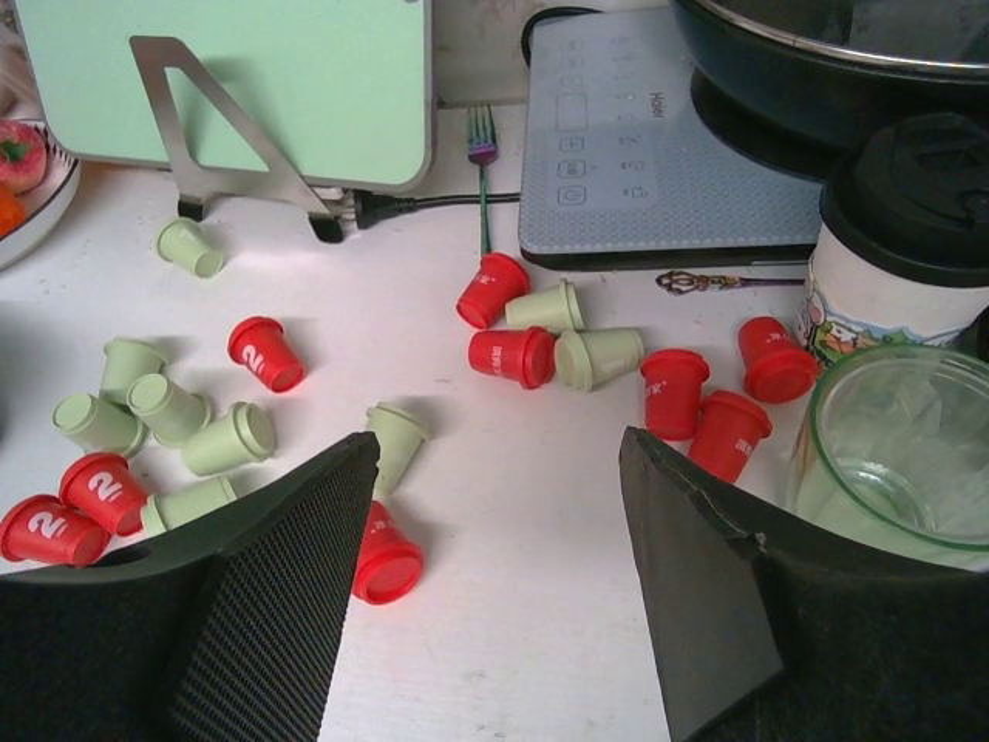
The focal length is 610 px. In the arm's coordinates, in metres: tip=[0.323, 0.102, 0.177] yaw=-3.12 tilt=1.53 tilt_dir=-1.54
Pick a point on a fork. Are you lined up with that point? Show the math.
Fork: pixel (482, 139)
Spot straight below the gripper: (543, 630)
Offset right in the image ≈ -0.030 m
Offset up in the image ≈ 0.370 m
Image right, in the arm's axes = (cos(yaw), sin(yaw)) = (cos(-3.12), sin(-3.12)) = (-1.000, -0.022)
Image up, in the arm's axes = (-sin(yaw), cos(yaw)) = (0.022, -1.000)
Move = offset right · image right + offset up · image up = -0.030 · (-1.000, -0.022) + 0.370 · (0.022, -1.000) = (0.038, -0.369) m
New position = tip + move = (0.323, 0.102) + (0.038, -0.369) = (0.361, -0.267) m
Distance to move = √(0.038² + (-0.369)²) = 0.371 m
Lined up (within 0.02 m)? 0.371 ≥ 0.02, so no
